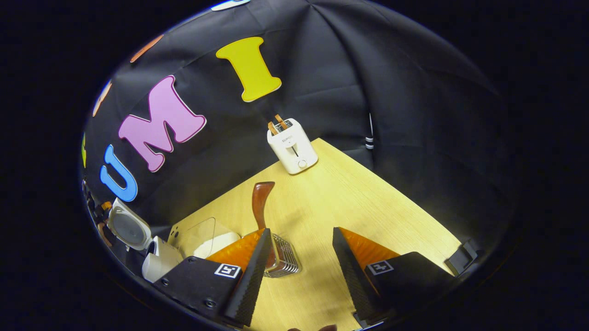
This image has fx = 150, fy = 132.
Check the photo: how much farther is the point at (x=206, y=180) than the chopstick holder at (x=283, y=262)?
0.403 m.
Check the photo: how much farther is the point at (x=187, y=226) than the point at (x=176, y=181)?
0.080 m.
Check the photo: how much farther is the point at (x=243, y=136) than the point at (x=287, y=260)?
0.348 m.
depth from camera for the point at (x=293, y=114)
0.581 m.
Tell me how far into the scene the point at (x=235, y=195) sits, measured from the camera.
0.613 m.
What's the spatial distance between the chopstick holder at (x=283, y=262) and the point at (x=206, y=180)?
0.576 m.
